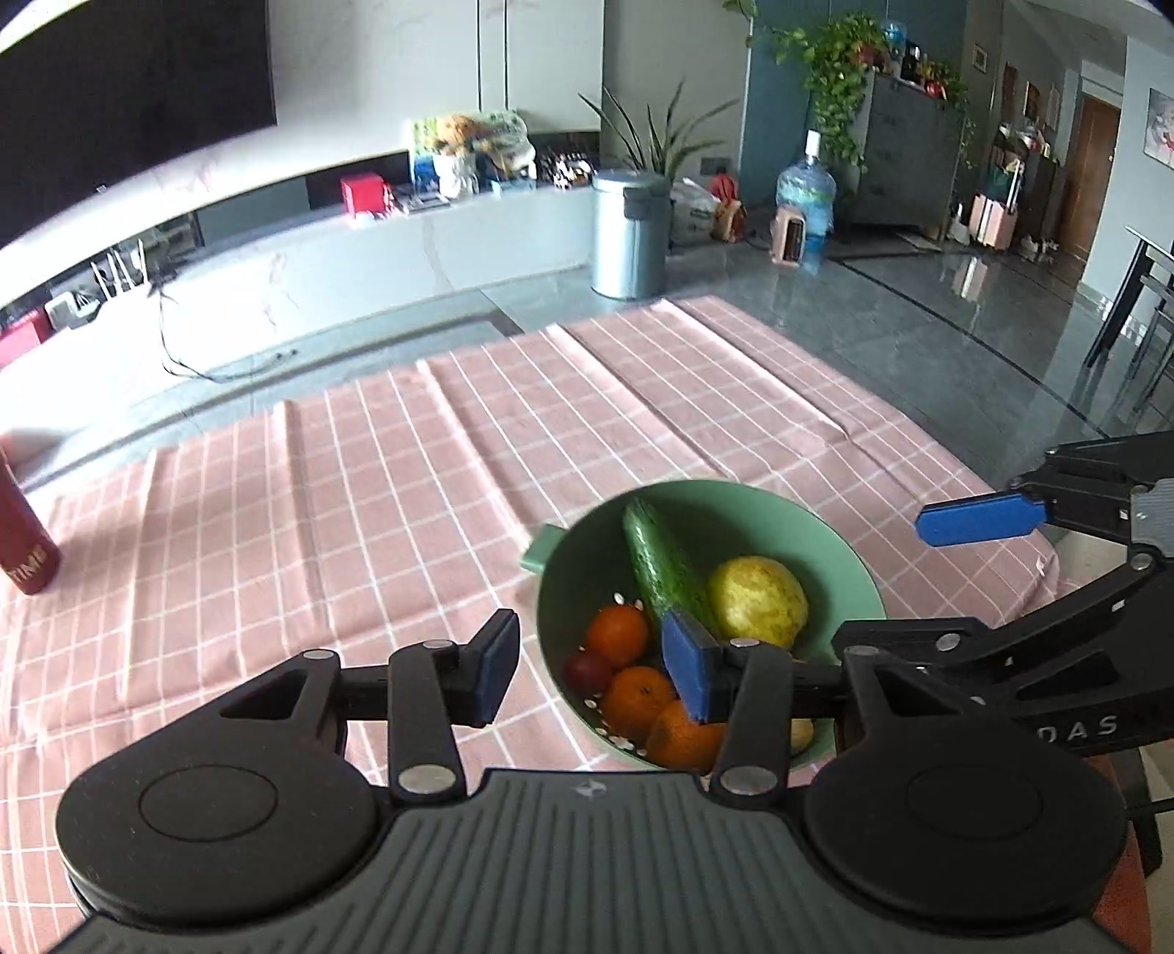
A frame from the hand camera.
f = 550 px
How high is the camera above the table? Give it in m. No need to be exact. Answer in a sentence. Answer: The camera is at 0.31 m.
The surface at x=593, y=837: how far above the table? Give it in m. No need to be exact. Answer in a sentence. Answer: It's 0.25 m up.
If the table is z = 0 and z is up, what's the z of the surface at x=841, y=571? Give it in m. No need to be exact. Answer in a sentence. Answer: Its height is 0.07 m.
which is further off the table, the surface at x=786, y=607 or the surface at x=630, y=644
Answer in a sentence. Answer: The surface at x=786, y=607 is higher.
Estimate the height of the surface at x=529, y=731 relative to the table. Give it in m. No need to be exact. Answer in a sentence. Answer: Its height is 0.00 m.
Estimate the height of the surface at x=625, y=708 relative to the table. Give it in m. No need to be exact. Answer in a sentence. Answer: Its height is 0.03 m.
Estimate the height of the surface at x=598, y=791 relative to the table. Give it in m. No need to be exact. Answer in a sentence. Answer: It's 0.25 m up.
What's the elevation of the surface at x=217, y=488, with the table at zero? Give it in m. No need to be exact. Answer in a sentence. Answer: Its height is 0.00 m.
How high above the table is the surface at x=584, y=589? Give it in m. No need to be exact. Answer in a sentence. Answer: It's 0.05 m up.
